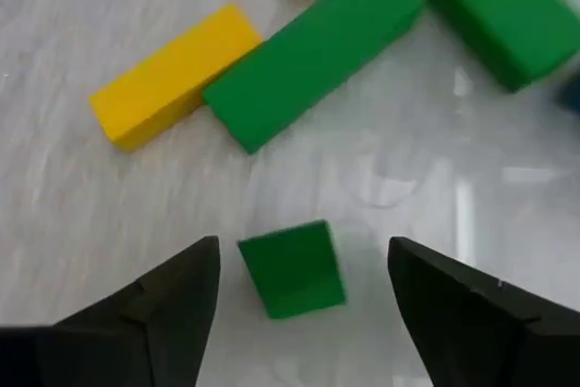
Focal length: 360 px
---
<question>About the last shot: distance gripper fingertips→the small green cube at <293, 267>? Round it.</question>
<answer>1 centimeter</answer>
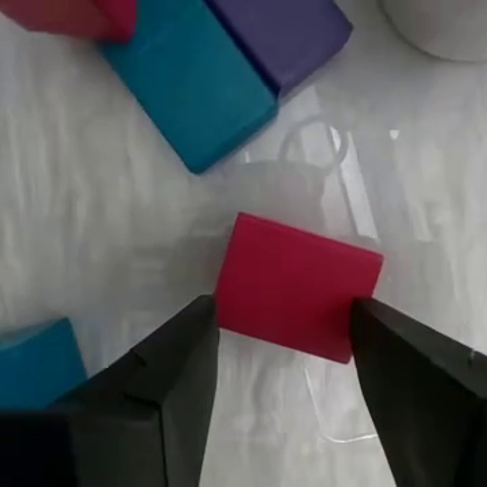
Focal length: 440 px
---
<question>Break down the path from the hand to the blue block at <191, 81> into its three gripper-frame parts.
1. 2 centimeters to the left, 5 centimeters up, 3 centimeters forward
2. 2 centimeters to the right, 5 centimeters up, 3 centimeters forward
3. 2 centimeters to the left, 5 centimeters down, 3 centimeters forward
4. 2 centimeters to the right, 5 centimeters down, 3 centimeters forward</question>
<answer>1</answer>
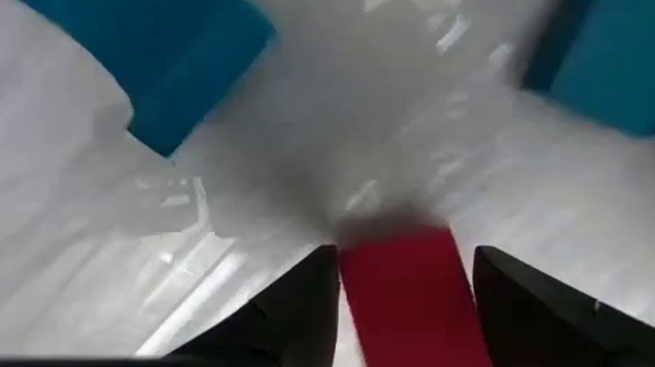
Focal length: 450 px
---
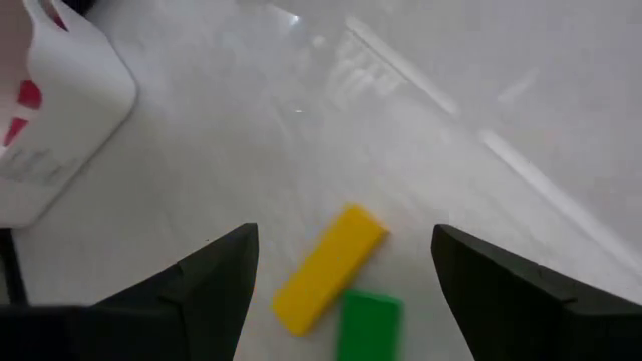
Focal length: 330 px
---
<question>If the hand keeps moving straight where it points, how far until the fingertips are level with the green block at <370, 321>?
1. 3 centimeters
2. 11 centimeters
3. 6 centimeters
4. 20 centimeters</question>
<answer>1</answer>
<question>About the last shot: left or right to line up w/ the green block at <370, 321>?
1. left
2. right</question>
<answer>2</answer>
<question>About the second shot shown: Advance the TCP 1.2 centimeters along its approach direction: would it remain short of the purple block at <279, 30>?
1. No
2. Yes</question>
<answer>2</answer>
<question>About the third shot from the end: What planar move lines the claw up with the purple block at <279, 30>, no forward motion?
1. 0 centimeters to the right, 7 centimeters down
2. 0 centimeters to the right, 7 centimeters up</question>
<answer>2</answer>
